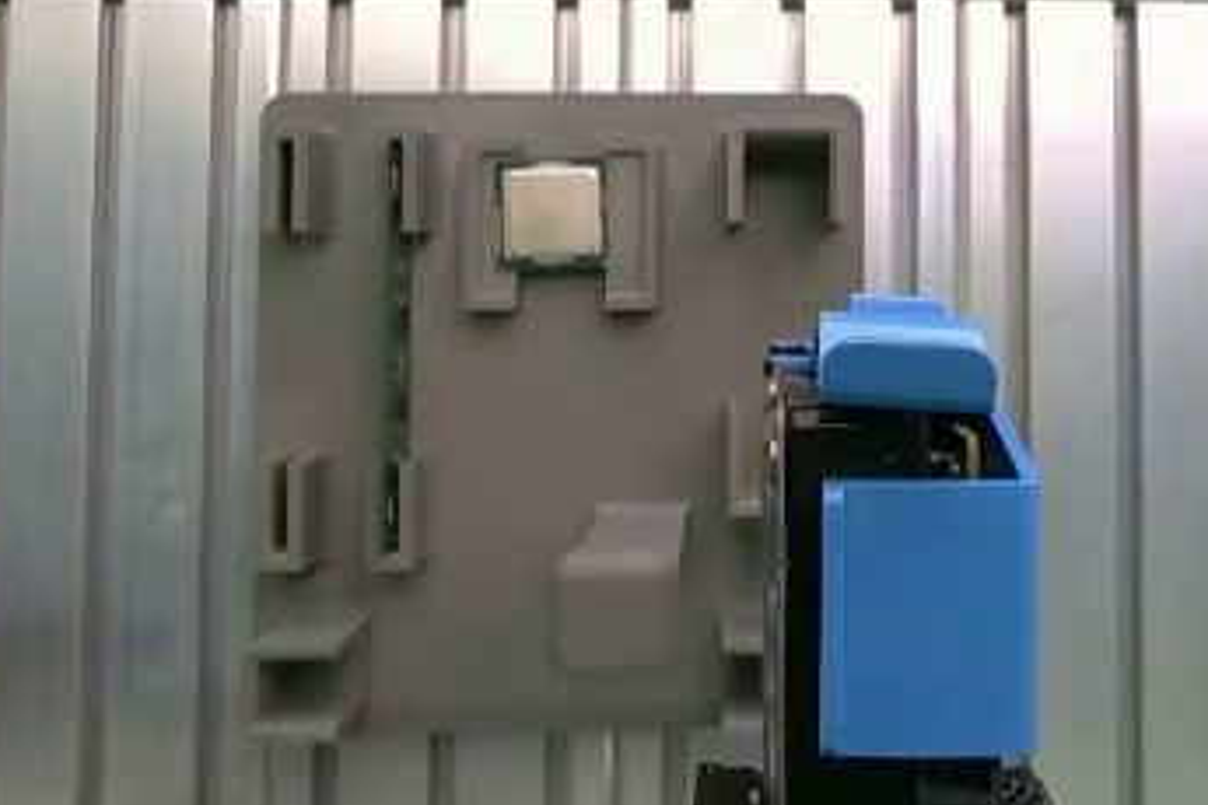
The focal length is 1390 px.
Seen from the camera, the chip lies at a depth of four hundred sixty-three millimetres.
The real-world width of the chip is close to thirty-three millimetres.
